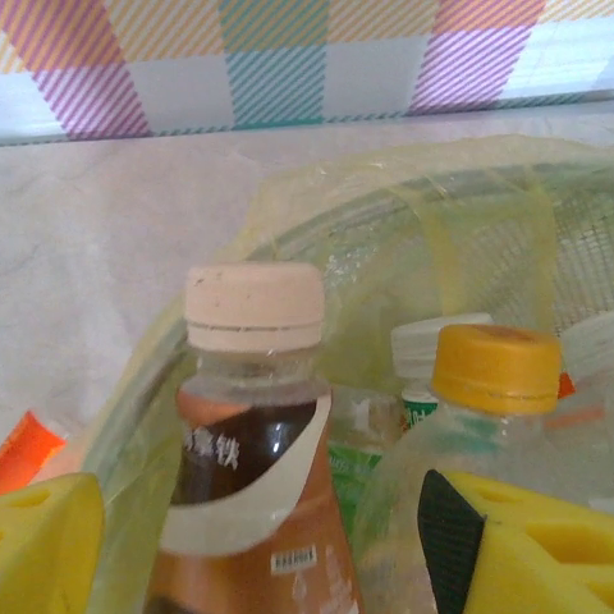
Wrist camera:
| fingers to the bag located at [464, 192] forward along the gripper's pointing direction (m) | 0.069 |
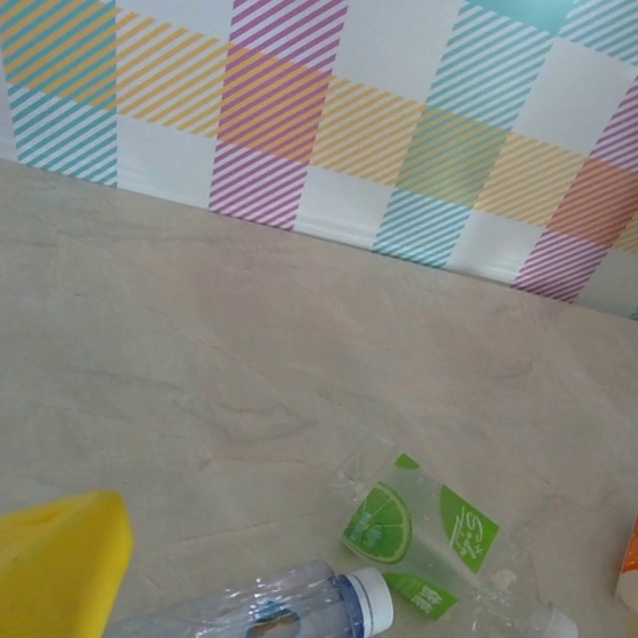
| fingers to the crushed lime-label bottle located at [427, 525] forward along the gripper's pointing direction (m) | 0.142 |
